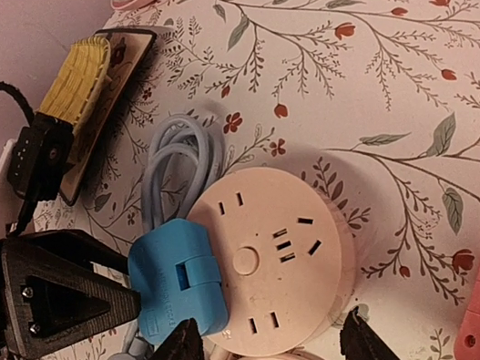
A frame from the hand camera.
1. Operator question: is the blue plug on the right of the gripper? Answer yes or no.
No.
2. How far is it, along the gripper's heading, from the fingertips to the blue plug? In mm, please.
55 millimetres from the fingertips.
